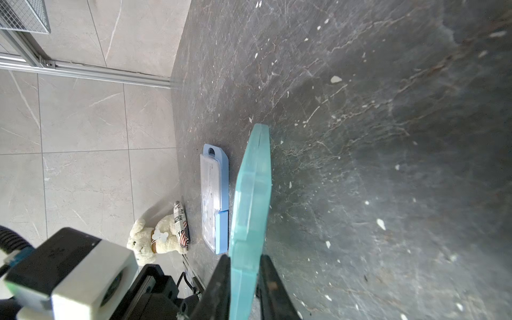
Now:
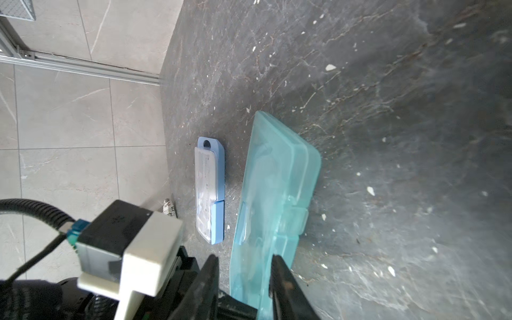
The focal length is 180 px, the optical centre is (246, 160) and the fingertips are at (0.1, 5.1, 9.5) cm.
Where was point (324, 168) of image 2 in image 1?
[328, 191]
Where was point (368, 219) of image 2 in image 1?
[378, 255]
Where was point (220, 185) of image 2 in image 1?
[224, 195]
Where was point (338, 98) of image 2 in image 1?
[344, 114]
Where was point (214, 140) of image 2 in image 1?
[217, 148]
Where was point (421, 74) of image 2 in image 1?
[445, 92]
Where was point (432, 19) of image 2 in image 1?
[460, 25]
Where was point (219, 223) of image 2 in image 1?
[223, 233]
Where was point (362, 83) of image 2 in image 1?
[372, 99]
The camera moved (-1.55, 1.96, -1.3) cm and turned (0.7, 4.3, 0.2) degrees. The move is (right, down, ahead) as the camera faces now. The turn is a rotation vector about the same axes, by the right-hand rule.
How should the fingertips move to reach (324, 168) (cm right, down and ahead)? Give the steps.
Match in image 1: (328, 191)
Lens distortion: small
Corrected for the turn = (328, 191) rotated by (-0.7, -4.3, -0.2) degrees = (312, 192)
Disparity in y = 192 - 168 = 24 px
Pixels from centre = 192 - 160 = 32 px
Depth = (focal length * move down - pixels from centre * move ahead) / disparity = (180 * 1.96 - 32 * (-1.3)) / 24 = (352.8 - (-41.6)) / 24 = 394.4 / 24 = 16.4 cm
Right of the camera = (x - centre x) * depth / focal length = (324 - 246) * 16.4 / 180 = 7.1 cm
Down from the camera = (y - centre y) * depth / focal length = (168 - 160) * 16.4 / 180 = 0.7 cm
Offset = (right, down, depth) - fingertips = (7.1, 0.7, 16.4) - (0.1, 5.1, 9.5) = (7.0, -4.4, 6.9) cm
If I closed now, would that point be between the fingertips? no
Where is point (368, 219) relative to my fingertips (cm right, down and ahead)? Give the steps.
Match in image 1: (378, 255)
Lens distortion: small
Corrected for the turn = (378, 255) rotated by (-0.7, -4.3, -0.2) degrees = (359, 253)
Disparity in y = 253 - 219 = 34 px
Pixels from centre = 253 - 160 = 93 px
Depth = (focal length * move down - pixels from centre * move ahead) / disparity = (180 * 1.96 - 93 * (-1.3)) / 34 = (352.8 - (-120.9)) / 34 = 473.7 / 34 = 13.9 cm
Right of the camera: about 9.5 cm
Down from the camera: about 4.3 cm
Offset = (right, down, depth) - fingertips = (9.5, 4.3, 13.9) - (0.1, 5.1, 9.5) = (9.4, -0.8, 4.4) cm
If I closed now, would that point be between the fingertips? no
